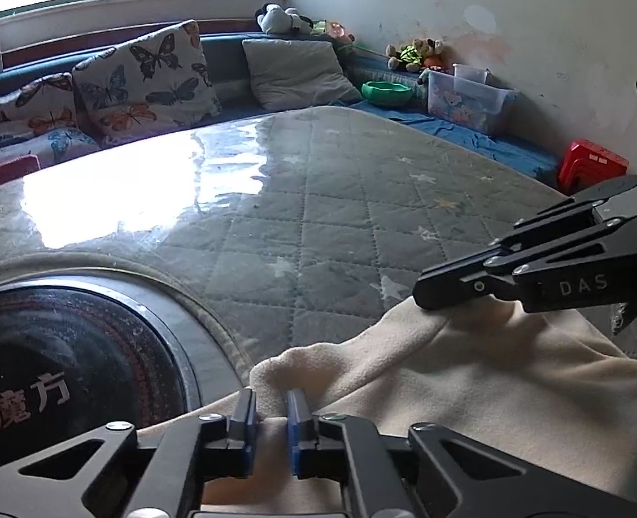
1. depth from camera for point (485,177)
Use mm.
around 476 millimeters
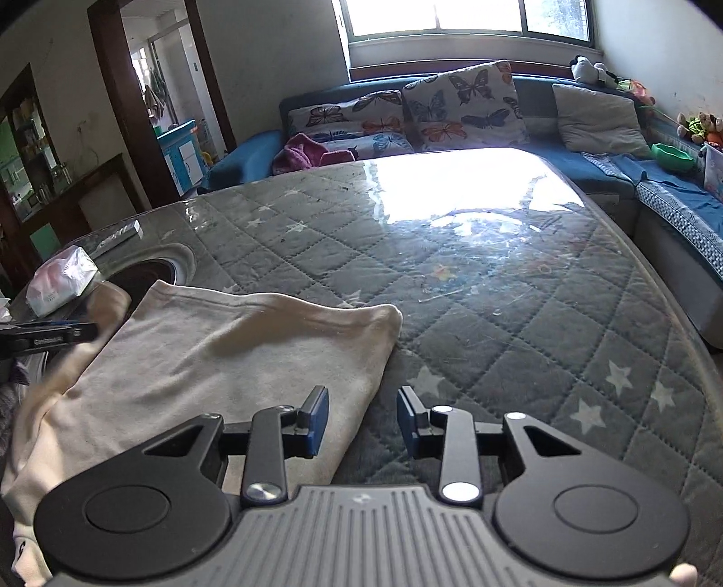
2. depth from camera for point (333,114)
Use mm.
around 1511 millimeters
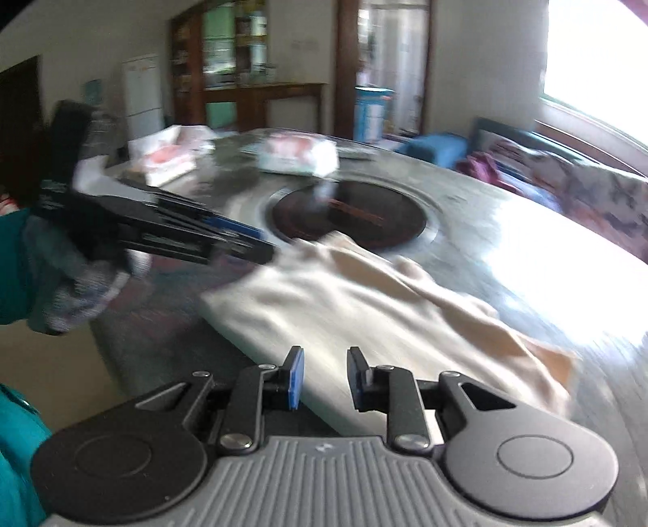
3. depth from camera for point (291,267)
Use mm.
around 281 millimeters
